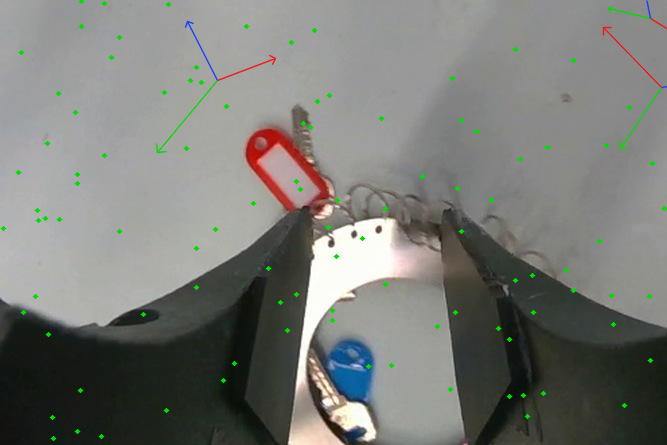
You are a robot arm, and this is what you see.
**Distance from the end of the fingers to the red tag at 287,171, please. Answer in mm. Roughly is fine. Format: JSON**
{"value_mm": 106}

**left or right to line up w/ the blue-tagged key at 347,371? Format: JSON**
{"value": "left"}

